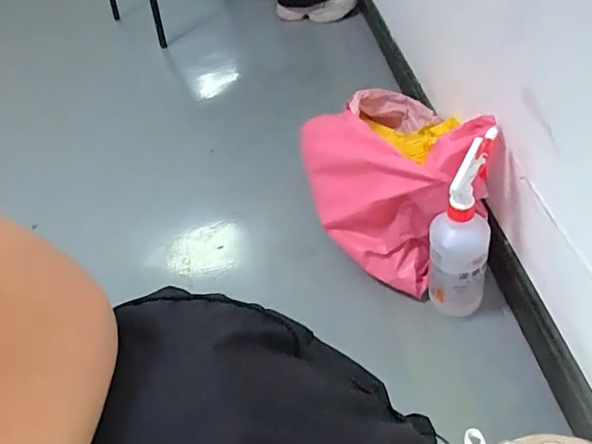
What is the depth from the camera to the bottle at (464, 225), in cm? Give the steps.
Edges: (476, 137), (463, 317)
Actual size across the view ≈ 23.7 cm
Size in pixels = √((476 - 463)² + (317 - 137)²) = 180 px
Focal length ≈ 480 px
Distance from the camera = focal length · actual size / size in pixels = 480 · 23.7 / 180 = 63.2 cm
